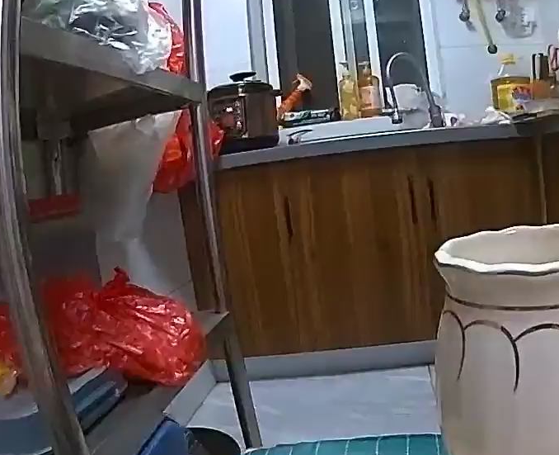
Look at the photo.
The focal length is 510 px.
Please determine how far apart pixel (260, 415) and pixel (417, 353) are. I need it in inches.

Approx. 22.4in.

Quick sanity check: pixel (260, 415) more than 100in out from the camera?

No.

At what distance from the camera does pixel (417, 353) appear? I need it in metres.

Approx. 1.632m.

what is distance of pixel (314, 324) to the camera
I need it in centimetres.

Approx. 168.8cm.

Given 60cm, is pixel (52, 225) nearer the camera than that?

No.

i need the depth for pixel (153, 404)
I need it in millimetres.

Approx. 598mm.

